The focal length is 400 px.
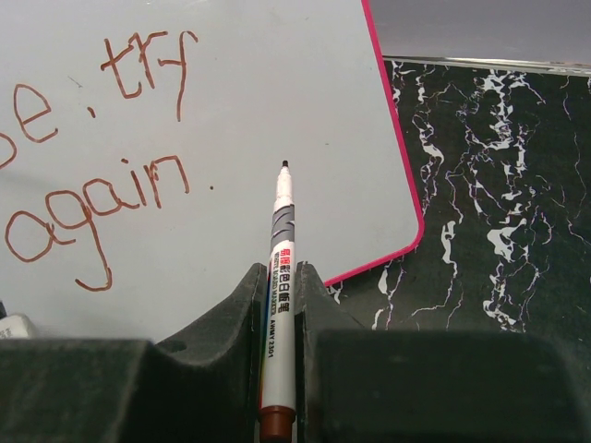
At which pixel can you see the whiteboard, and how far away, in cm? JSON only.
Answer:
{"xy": [299, 83], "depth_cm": 31.5}

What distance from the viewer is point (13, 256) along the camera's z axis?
0.311 metres

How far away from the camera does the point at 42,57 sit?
296 mm

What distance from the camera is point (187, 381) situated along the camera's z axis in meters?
0.046

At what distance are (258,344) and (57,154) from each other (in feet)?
0.943

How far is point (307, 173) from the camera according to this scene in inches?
13.13

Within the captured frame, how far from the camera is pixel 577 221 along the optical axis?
0.406 meters

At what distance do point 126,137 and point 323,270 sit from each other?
0.643ft

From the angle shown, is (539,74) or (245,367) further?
(539,74)

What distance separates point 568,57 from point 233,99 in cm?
50.6

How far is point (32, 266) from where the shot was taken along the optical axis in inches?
12.42

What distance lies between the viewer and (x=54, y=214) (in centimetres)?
31.5

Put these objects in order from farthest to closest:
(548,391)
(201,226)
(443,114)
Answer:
(443,114)
(201,226)
(548,391)

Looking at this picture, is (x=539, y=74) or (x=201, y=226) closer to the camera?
(x=201, y=226)

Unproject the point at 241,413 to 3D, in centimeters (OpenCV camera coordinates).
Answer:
(-1.0, 3.7, 7.6)

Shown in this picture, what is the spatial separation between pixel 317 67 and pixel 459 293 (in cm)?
24.3

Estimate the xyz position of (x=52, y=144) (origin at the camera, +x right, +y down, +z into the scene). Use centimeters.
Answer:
(-18.8, -6.0, 31.1)

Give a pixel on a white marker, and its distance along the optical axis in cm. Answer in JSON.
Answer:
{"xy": [283, 222], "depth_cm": 16.7}

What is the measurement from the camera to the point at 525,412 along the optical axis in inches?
1.17
